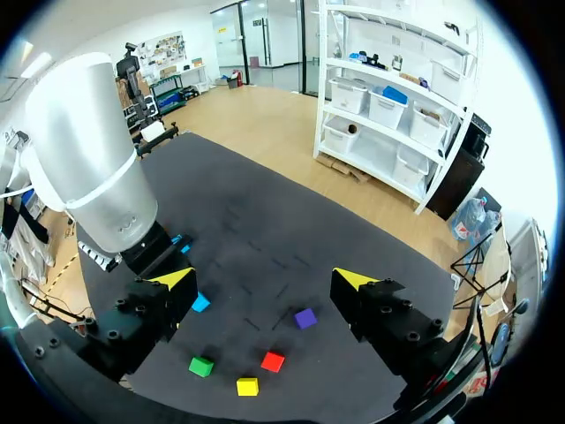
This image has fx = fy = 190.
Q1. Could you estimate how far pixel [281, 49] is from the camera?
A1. 2575 millimeters

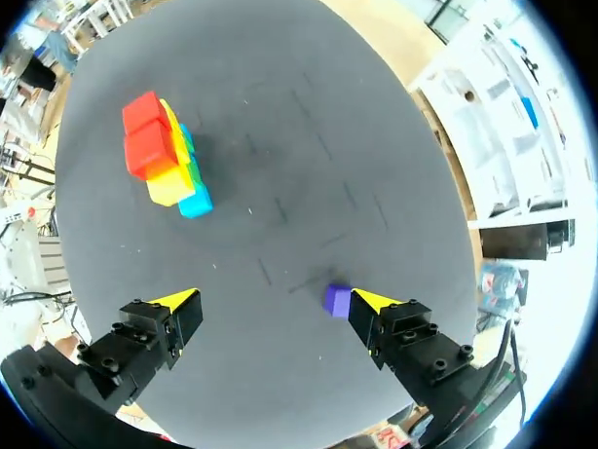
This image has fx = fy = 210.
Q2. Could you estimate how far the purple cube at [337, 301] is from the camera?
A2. 204 millimeters

